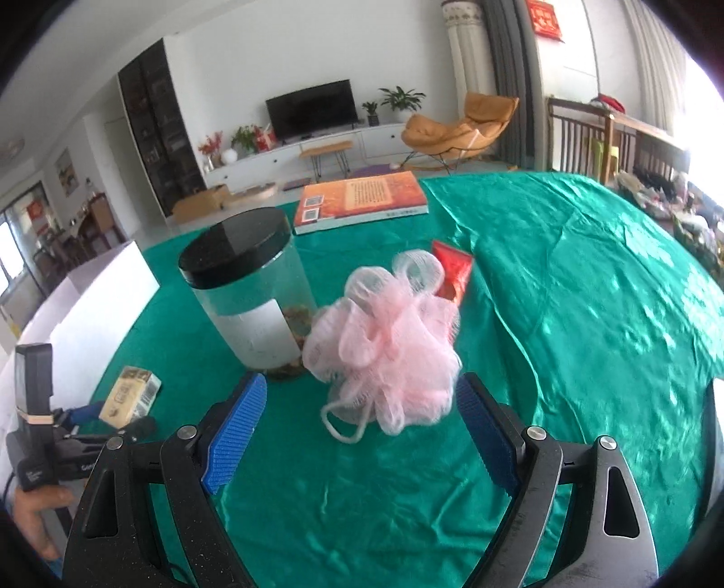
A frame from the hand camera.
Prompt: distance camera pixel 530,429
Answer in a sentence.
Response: From where the picture was taken, pixel 530,429 is about 6.7 centimeters away.

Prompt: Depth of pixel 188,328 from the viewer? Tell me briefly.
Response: The camera's distance to pixel 188,328 comes out to 30.4 centimeters.

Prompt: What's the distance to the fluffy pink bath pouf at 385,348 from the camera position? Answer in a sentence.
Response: The distance from the camera to the fluffy pink bath pouf at 385,348 is 14.2 centimeters.

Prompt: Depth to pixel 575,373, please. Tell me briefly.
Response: The z-distance from the camera to pixel 575,373 is 16.6 centimeters.

